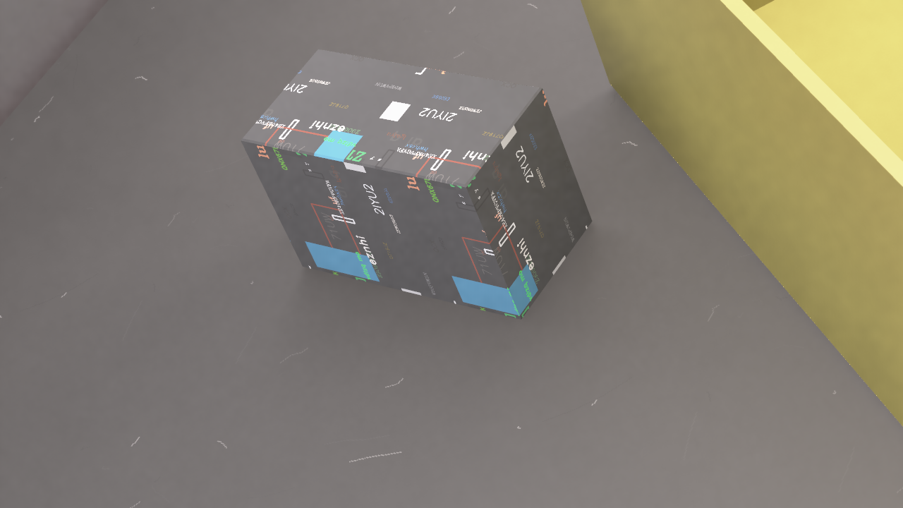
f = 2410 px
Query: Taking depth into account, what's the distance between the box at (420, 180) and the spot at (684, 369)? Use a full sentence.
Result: Taking depth into account, the box at (420, 180) and the spot at (684, 369) are 13.2cm apart.
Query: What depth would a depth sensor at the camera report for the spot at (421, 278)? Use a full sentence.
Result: The spot at (421, 278) is at a depth of 104.1cm.
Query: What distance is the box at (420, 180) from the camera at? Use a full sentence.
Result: Seen from the camera, the box at (420, 180) lies at a depth of 98.5cm.
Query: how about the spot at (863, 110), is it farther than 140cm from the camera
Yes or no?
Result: no
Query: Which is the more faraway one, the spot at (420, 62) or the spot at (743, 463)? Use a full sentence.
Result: Measured from the camera, the farther of the spot at (420, 62) and the spot at (743, 463) is the spot at (420, 62).
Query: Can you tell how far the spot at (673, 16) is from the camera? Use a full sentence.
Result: Judging by eye, the spot at (673, 16) is 92.9cm from the camera.
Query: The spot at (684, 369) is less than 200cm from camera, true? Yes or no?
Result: yes
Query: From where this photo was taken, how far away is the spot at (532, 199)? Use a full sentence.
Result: The estimated depth of the spot at (532, 199) from the camera is 101.0cm.
